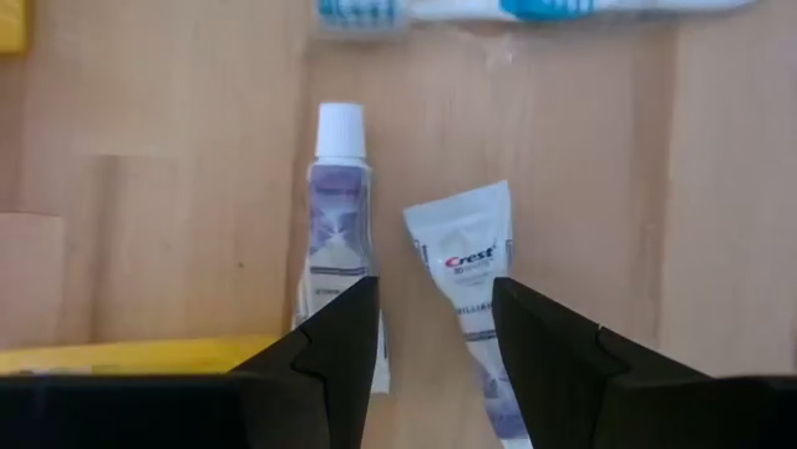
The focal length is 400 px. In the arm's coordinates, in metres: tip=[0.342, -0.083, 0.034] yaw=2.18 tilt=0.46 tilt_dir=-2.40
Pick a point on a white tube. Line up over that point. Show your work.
White tube: at (461, 225)
Going straight down, the gripper lands at: (437, 293)
Gap right in the picture ≈ 0.007 m
Gap up in the picture ≈ 0.023 m
Picture right, in the arm's axes = (cos(yaw), sin(yaw)) = (cos(2.18), sin(2.18)) = (-0.572, 0.820)
Picture up, in the arm's axes = (-sin(yaw), cos(yaw)) = (-0.820, -0.572)
Move = gap right × picture right + gap up × picture up = 0.007 × (-0.572, 0.820) + 0.023 × (-0.820, -0.572) = (-0.023, -0.007) m
New position = tip + move = (0.342, -0.083) + (-0.023, -0.007) = (0.319, -0.090) m
Length of the move = √((-0.023)² + (-0.007)²) = 0.024 m
Lined up before the move (within 0.02 m)? 0.024 ≥ 0.02, so no
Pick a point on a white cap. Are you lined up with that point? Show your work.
White cap: at (341, 129)
Going straight down, the gripper lands at: (437, 293)
Gap right in the picture ≈ -0.031 m
Gap up in the picture ≈ 0.053 m
Picture right, in the arm's axes = (cos(yaw), sin(yaw)) = (cos(2.18), sin(2.18)) = (-0.572, 0.820)
Picture up, in the arm's axes = (-sin(yaw), cos(yaw)) = (-0.820, -0.572)
Move = gap right × picture right + gap up × picture up = -0.031 × (-0.572, 0.820) + 0.053 × (-0.820, -0.572) = (-0.026, -0.056) m
New position = tip + move = (0.342, -0.083) + (-0.026, -0.056) = (0.316, -0.139) m
Length of the move = √((-0.026)² + (-0.056)²) = 0.062 m
Lined up (within 0.02 m)? 0.062 ≥ 0.02, so no
